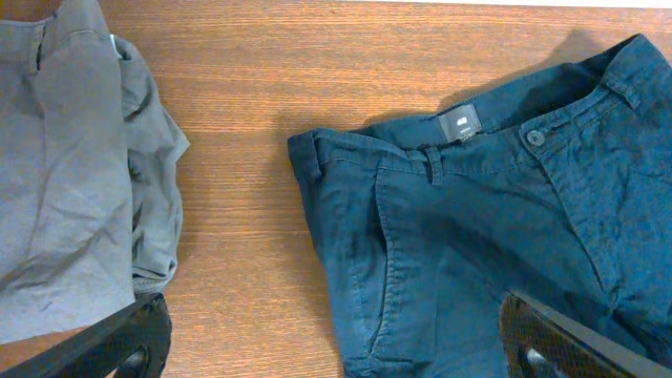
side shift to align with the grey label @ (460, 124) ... Right 12.5 centimeters.
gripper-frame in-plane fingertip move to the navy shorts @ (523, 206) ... Right 18.6 centimeters and down 9.2 centimeters.
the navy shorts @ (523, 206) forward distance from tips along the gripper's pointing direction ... 22.7 centimeters.
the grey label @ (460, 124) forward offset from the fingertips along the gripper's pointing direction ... 26.9 centimeters.
